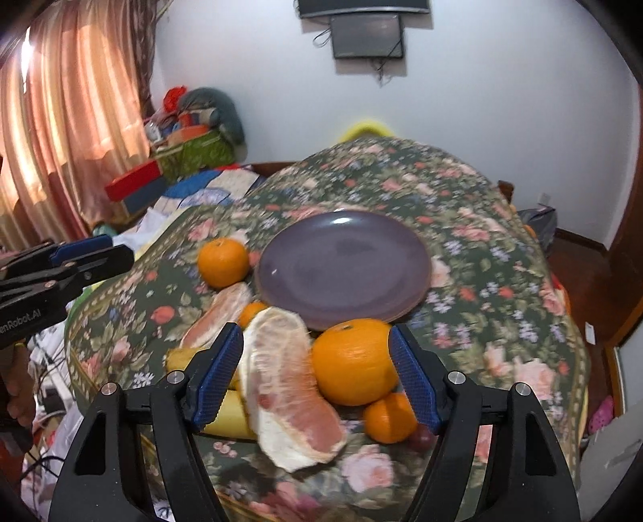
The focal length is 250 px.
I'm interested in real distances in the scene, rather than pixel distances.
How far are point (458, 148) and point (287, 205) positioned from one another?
1290 mm

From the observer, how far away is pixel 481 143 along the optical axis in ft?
3.552

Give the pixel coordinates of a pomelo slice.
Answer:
(217,317)

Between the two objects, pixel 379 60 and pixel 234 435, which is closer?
pixel 234 435

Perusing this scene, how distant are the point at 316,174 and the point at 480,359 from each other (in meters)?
0.556

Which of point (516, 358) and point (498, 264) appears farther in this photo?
point (498, 264)

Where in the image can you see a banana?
[225,410]

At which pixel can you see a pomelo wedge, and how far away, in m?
[281, 382], 0.136 m

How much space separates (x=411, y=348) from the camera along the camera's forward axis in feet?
0.298

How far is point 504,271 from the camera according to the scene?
0.824 feet

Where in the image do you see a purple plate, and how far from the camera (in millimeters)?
[346,265], 281 millimeters

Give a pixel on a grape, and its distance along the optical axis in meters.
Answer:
(422, 436), 0.124 meters

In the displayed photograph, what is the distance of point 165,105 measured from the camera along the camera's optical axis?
4.792 feet

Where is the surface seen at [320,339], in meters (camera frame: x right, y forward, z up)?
(0.004, 0.168, -0.051)

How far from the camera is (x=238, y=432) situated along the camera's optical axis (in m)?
0.134

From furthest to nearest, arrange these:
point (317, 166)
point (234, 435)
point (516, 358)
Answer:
point (317, 166) > point (516, 358) > point (234, 435)

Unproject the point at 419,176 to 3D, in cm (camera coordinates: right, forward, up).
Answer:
(24.5, 51.3, 20.9)

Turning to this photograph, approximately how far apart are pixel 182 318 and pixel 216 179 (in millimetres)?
944

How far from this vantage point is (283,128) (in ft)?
4.834

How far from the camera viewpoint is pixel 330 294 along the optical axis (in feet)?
0.831

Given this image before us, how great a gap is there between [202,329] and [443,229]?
12.92 inches

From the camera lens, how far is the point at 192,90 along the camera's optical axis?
1289mm

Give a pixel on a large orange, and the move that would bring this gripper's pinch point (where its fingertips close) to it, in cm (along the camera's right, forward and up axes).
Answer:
(354,363), offset (2.3, 1.2, -2.3)
